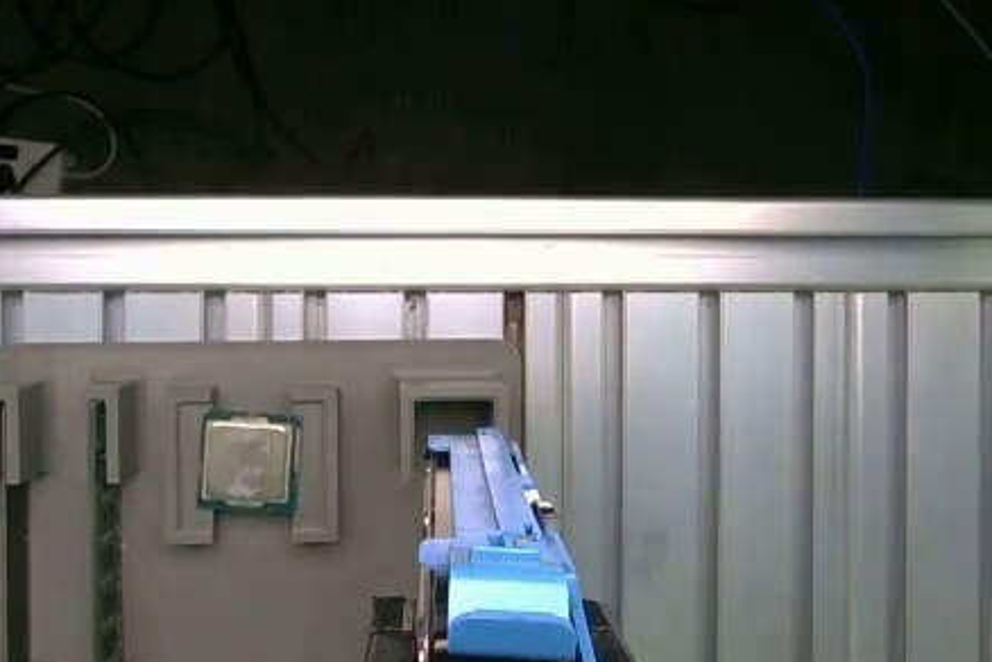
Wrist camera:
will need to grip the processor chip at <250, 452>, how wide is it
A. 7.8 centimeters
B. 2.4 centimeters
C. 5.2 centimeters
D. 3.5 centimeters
D

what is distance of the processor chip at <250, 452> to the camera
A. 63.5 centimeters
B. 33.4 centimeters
B

